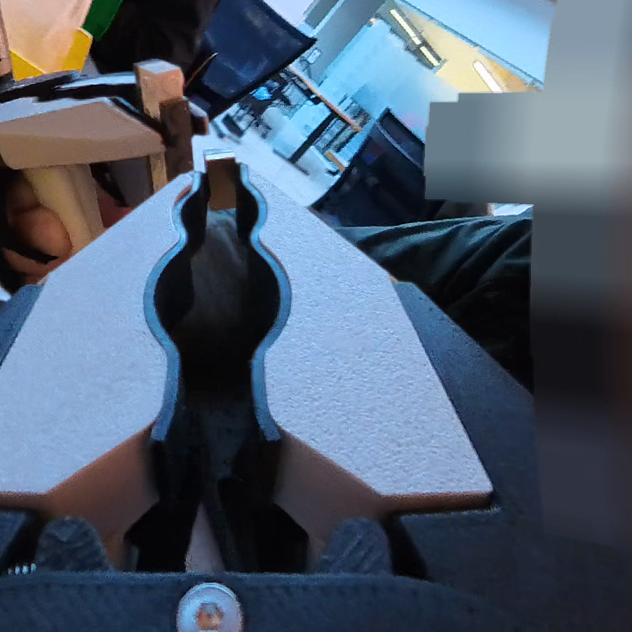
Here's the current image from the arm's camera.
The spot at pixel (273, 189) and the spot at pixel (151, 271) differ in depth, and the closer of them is the spot at pixel (151, 271).
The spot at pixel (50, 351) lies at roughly 8 cm from the camera.
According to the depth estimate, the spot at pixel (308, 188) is 482 cm from the camera.
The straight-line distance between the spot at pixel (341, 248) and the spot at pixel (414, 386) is 3 cm.
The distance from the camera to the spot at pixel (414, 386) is 8 cm.
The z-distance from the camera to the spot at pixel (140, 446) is 7 cm.
